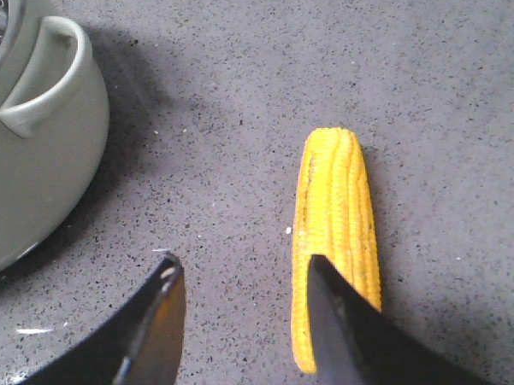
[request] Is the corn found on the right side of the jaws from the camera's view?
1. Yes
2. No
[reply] 1.
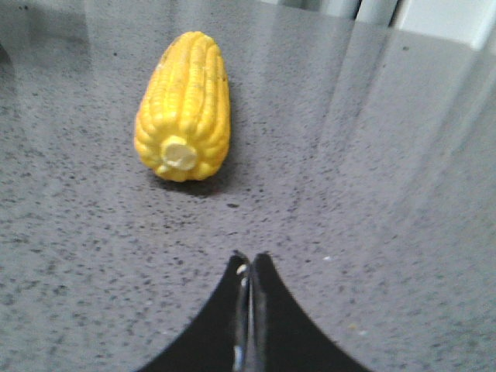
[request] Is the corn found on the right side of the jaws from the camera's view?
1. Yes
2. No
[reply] 2.
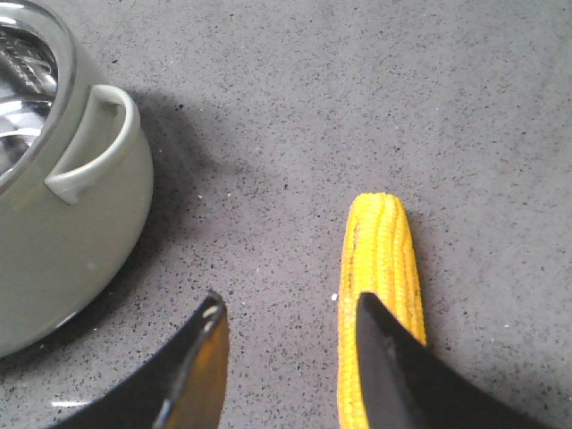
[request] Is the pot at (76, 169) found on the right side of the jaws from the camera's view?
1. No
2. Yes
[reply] 1.
